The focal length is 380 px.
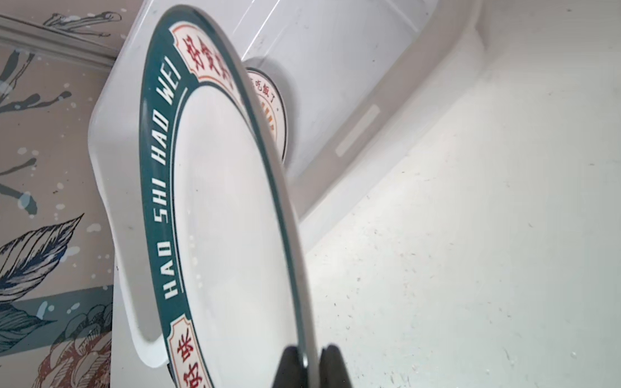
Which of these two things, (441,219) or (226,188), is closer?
(226,188)

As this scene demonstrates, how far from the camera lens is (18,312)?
2.308ft

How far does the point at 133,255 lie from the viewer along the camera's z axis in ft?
1.39

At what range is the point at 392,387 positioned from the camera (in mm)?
372

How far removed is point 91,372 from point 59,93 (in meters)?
0.53

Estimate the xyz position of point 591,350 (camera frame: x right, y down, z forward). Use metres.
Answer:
(0.195, 0.100, 0.274)

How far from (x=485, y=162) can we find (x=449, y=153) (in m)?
0.03

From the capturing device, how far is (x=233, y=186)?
15.5 cm

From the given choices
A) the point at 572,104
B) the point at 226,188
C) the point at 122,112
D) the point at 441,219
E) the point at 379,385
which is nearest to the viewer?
the point at 226,188

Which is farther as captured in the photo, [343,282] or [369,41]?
[343,282]

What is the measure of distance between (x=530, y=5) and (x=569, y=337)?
23.7 cm

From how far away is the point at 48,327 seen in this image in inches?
29.08

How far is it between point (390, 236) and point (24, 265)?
69.5 cm

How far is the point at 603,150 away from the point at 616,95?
3.7cm

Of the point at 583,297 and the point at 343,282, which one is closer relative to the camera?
the point at 583,297

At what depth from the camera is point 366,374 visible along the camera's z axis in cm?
39.1

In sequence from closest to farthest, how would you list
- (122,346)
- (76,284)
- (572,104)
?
(572,104)
(122,346)
(76,284)

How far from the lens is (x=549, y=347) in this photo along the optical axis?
0.951 feet

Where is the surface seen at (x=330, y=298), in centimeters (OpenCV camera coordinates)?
(2.1, 10.2, 41.8)

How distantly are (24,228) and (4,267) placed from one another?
6.8 cm

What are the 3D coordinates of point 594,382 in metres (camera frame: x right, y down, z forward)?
(0.196, 0.120, 0.274)

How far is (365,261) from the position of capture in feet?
1.28

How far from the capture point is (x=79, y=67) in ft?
2.56
